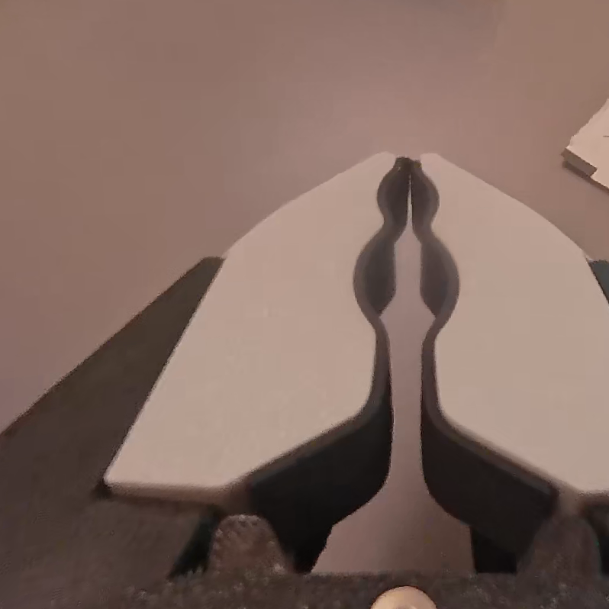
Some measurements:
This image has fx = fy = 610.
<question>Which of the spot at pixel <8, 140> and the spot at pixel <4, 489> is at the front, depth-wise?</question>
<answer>the spot at pixel <4, 489></answer>
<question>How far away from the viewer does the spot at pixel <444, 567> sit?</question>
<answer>roughly 16.8 cm</answer>
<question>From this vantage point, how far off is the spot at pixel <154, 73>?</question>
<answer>roughly 26.7 cm</answer>
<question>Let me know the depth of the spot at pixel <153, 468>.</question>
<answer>roughly 7.2 cm</answer>
